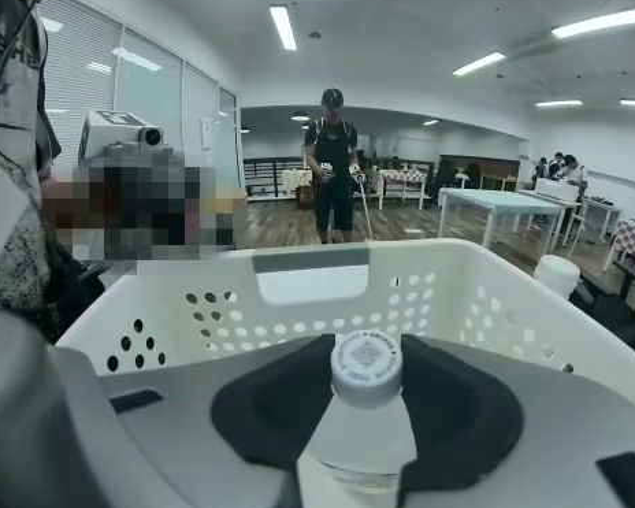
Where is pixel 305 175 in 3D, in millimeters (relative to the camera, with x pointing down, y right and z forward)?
(-1408, -246, 3664)

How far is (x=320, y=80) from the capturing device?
3620 mm

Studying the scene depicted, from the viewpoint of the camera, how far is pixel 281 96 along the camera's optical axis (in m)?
3.845

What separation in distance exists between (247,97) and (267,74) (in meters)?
0.665

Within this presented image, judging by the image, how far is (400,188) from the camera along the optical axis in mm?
4656

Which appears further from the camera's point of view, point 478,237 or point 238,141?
point 238,141

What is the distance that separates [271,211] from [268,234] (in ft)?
4.148

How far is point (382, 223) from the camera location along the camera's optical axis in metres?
3.206

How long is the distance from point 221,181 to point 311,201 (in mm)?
1868

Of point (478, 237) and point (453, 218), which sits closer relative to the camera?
point (478, 237)

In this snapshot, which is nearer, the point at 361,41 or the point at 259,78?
the point at 361,41

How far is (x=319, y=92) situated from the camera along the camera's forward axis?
148.51 inches

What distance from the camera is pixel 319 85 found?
3.691 m

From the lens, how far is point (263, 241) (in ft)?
9.264

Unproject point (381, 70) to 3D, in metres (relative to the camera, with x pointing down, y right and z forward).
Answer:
(-3.978, 1.171, 3.358)

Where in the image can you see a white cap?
[367, 366]

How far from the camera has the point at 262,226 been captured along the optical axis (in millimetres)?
3385

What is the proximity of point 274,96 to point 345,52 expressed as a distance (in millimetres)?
1787

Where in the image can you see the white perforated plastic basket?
[475, 293]
